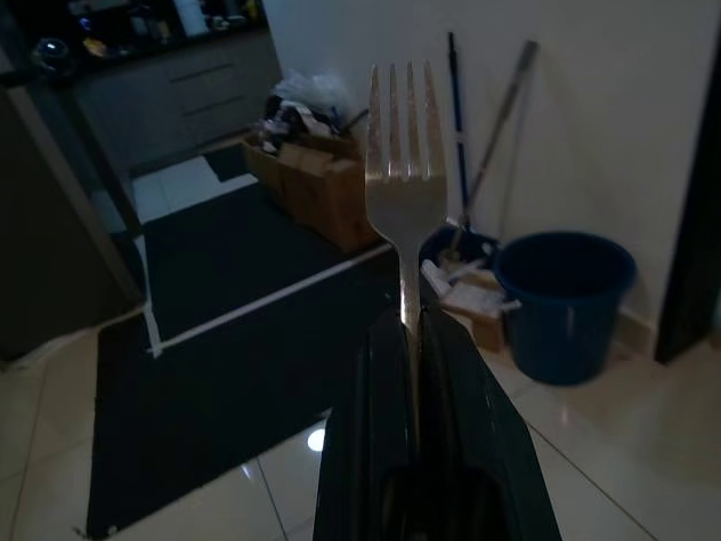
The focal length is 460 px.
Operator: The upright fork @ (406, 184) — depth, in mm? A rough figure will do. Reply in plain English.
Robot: About 128 mm from the camera.
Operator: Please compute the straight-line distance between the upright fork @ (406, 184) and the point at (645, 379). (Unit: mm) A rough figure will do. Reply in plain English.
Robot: About 1108 mm.
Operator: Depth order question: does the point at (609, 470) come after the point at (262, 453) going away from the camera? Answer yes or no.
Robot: No.
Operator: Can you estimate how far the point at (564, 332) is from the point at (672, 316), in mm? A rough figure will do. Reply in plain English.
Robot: Roughly 246 mm in a straight line.
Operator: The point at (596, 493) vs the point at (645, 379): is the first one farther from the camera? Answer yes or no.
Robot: No.
